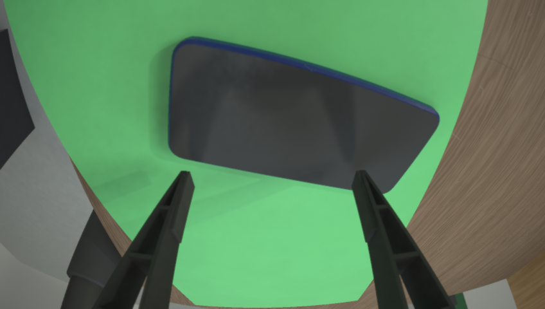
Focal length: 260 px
lateral move to align with the phone near 290,117 (m; use signs: + is left):
-0.009
Euclidean distance to the surface at 516,229 from fingertips (m):
0.408
Euclidean distance to the surface at 430,110 from fingertips (m):
0.099
required lateral move for the surface at 227,15:
left
the surface at 227,15 distance from lens (m):
0.102
